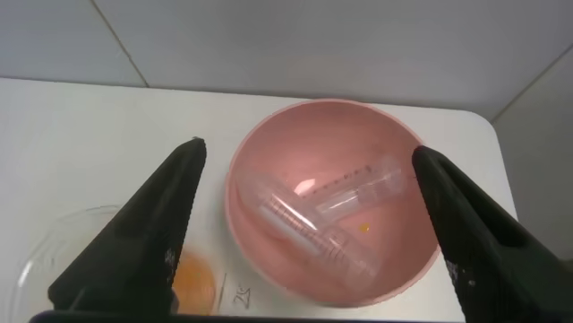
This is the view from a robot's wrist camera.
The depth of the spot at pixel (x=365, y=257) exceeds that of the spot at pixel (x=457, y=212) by 14.8 centimetres.
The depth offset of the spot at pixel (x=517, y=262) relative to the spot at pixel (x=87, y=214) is -19.9 centimetres.
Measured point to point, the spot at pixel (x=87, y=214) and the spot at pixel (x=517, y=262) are 31.4 centimetres apart.
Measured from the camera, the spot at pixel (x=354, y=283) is 20.9 centimetres away.
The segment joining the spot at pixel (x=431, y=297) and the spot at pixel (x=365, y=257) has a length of 6.1 centimetres.
